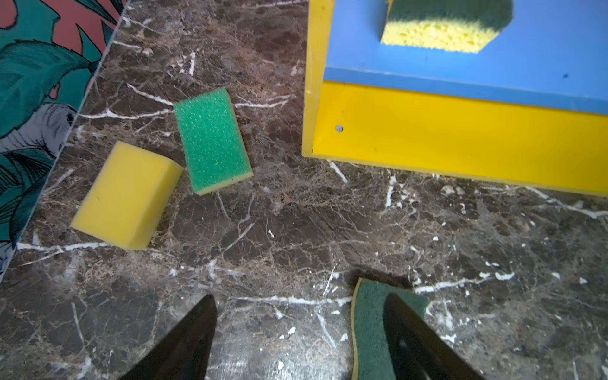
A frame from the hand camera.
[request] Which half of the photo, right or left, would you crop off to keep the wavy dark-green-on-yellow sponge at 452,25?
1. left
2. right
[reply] 1. left
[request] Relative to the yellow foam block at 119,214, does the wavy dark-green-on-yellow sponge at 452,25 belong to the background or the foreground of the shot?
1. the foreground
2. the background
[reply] 1. the foreground
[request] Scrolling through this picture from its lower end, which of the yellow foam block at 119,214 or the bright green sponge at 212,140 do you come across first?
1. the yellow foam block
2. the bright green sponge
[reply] 1. the yellow foam block
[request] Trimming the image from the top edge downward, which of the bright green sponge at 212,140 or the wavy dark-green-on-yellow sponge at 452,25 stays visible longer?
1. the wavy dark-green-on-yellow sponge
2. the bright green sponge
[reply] 2. the bright green sponge
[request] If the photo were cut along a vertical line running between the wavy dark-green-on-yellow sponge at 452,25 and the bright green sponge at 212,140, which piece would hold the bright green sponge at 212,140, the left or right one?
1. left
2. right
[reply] 1. left
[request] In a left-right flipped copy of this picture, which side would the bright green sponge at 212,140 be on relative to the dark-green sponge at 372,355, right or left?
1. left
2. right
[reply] 2. right
